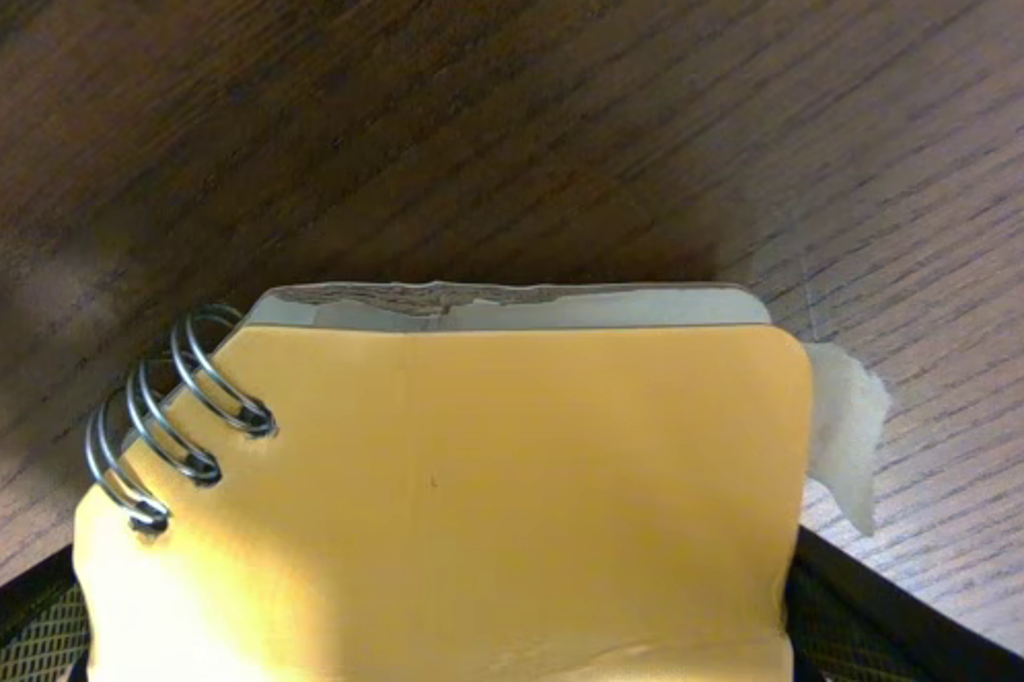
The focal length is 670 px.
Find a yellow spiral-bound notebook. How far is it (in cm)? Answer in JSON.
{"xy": [504, 514], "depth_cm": 6.9}
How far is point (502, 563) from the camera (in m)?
0.070
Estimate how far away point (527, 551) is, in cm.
6.9
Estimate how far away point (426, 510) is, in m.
0.069
